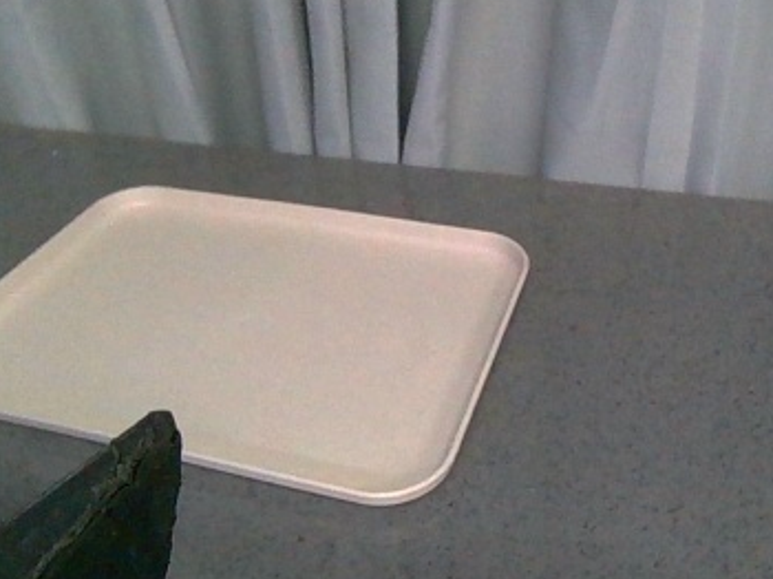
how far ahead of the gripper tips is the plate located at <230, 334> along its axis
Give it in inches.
I'd say 13.3 inches.
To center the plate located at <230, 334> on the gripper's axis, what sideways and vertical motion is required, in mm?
You'd move 149 millimetres to the left and 229 millimetres down.
